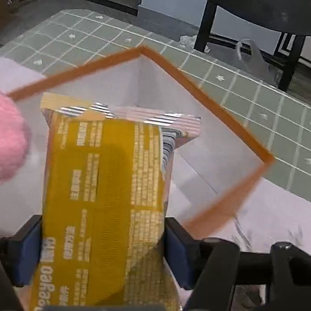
The camera sees the yellow snack packet at (x=106, y=201) at a depth of 12.9 cm.
Out of the surface at (x=268, y=277) and the surface at (x=58, y=32), closest to the camera is the surface at (x=268, y=277).
Taking depth into account, the surface at (x=178, y=203) and the yellow snack packet at (x=106, y=201) are 26.5 cm apart.
The surface at (x=212, y=264) has a depth from the camera of 8.5 cm.
When the surface at (x=195, y=181) and the surface at (x=4, y=142) are compared by distance to the camera, the closer is the surface at (x=4, y=142).
Comparing how far the surface at (x=111, y=174) and the surface at (x=178, y=203) are from the camera, the nearer is the surface at (x=111, y=174).
The distance of the surface at (x=195, y=181) from the surface at (x=268, y=277) is about 32.1 cm.
